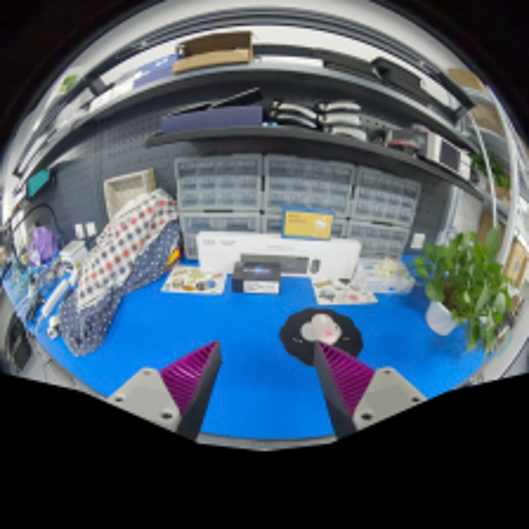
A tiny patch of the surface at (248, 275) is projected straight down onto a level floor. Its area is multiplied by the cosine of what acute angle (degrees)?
8

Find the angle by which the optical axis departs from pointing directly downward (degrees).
57

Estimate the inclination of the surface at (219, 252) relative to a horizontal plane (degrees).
89

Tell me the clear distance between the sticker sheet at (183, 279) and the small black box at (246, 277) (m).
0.04

